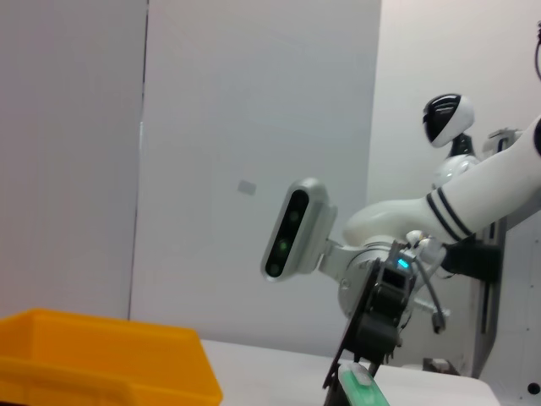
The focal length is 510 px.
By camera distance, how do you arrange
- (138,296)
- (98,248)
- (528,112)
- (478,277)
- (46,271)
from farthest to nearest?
(528,112) → (478,277) → (138,296) → (98,248) → (46,271)

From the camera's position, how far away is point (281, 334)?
2.920 ft

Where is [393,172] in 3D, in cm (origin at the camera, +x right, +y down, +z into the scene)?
(61.2, -15.8, 246.4)

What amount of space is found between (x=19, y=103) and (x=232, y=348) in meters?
0.489

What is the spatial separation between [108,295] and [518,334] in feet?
5.479

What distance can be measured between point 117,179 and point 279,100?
0.991ft

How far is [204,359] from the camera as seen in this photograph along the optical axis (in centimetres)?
51.0

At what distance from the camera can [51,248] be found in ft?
2.270

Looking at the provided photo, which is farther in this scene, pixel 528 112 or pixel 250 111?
pixel 528 112

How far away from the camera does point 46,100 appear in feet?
2.160

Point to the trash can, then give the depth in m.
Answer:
[102, 359], 0.529 m

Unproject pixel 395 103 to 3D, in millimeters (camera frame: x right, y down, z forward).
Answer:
(613, -480, 2445)

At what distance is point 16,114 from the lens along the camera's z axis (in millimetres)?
605

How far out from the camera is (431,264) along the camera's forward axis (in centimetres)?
192.0

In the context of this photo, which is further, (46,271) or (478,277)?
(478,277)

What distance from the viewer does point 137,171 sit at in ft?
3.002

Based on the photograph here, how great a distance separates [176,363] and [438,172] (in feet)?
5.705

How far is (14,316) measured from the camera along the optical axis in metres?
0.520
